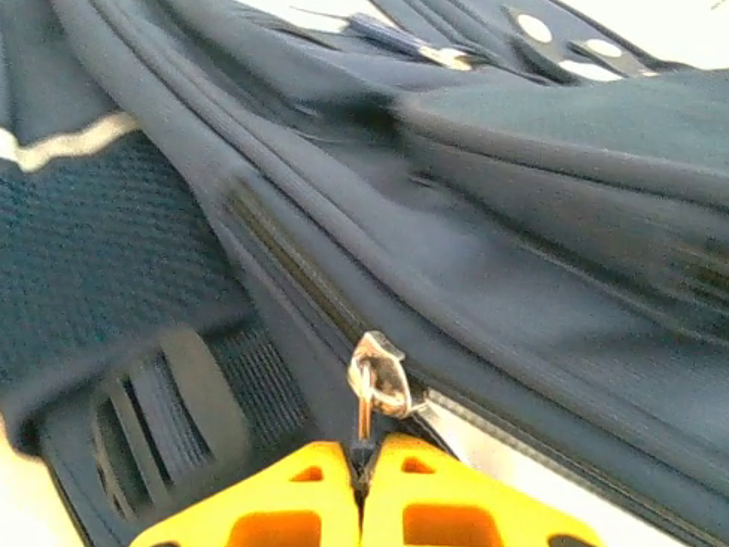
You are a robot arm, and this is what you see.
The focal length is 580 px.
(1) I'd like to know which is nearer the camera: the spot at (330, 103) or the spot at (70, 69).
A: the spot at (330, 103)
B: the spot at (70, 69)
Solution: A
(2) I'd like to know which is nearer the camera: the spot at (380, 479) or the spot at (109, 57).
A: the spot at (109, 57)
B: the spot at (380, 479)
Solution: B
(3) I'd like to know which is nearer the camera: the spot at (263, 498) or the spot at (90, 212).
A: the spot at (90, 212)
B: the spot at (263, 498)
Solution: B
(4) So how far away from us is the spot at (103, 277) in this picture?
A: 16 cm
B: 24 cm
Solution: A
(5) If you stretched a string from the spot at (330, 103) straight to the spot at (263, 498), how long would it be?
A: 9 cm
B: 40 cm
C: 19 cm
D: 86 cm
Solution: A
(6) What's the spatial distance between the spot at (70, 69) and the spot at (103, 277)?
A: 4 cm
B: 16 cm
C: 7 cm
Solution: C
